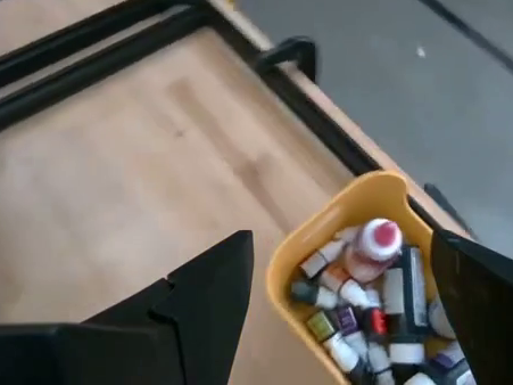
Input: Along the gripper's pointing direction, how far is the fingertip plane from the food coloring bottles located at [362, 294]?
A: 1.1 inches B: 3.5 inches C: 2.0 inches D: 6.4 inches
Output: D: 6.4 inches
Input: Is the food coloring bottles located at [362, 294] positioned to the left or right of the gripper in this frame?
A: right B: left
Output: A: right
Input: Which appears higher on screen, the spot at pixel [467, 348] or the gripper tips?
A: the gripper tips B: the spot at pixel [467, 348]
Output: A: the gripper tips
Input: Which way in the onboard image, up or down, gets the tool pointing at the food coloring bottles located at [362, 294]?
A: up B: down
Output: B: down
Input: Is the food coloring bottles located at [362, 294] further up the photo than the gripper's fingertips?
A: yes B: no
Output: B: no
